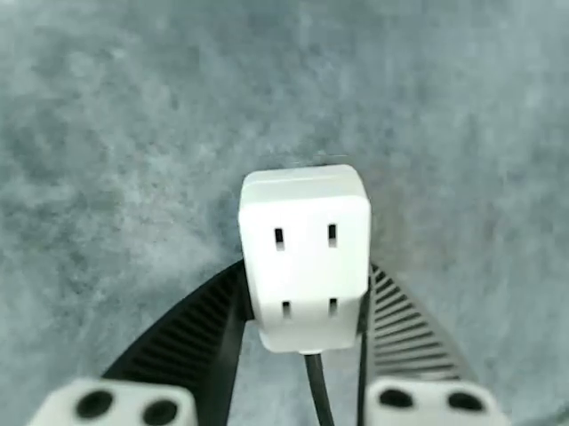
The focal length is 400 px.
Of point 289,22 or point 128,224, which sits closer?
point 289,22

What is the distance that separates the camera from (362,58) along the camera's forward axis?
0.284 feet

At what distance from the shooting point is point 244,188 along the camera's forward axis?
0.330ft

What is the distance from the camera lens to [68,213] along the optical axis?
102mm

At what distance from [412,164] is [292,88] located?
37 millimetres

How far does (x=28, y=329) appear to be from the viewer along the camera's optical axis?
123 mm

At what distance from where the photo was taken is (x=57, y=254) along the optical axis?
0.356 ft

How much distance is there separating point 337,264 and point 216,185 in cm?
3.7

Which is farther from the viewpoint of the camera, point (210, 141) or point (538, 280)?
point (538, 280)

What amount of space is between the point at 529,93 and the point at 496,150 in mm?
15

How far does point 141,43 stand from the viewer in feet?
0.268

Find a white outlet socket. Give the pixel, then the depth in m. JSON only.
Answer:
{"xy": [306, 256], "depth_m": 0.101}

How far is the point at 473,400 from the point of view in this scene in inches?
2.88

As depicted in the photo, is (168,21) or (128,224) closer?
(168,21)

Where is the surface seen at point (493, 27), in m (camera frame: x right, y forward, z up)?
(0.045, 0.085, 0.040)

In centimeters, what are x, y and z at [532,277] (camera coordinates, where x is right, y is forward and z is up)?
(7.9, 12.8, -2.0)

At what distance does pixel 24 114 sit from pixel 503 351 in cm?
16.6

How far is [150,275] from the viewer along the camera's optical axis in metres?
0.115
